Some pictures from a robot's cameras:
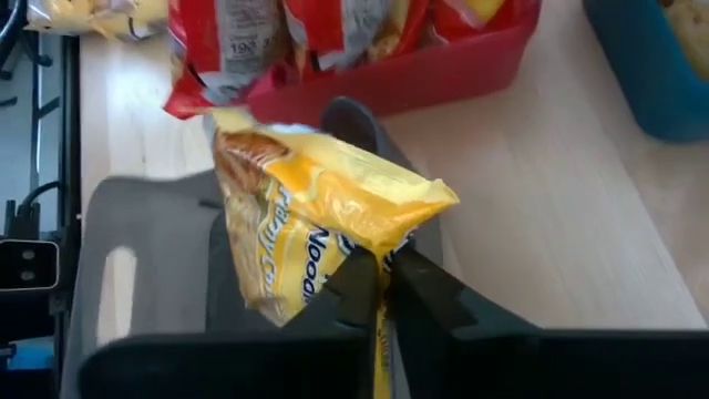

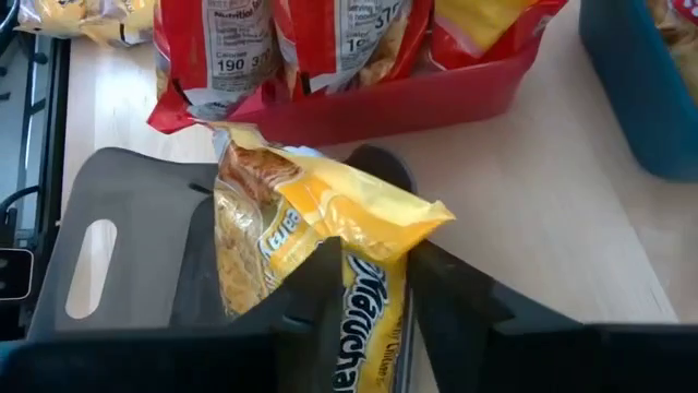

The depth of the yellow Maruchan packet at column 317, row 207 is 111 millimetres.
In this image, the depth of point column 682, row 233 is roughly 160 millimetres.
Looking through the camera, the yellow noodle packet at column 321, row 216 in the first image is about 99 millimetres away.
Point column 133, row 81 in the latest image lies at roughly 338 millimetres from the camera.
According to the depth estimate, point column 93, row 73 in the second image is 367 millimetres from the camera.
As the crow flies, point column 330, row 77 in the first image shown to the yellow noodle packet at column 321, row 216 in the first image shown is 100 millimetres.
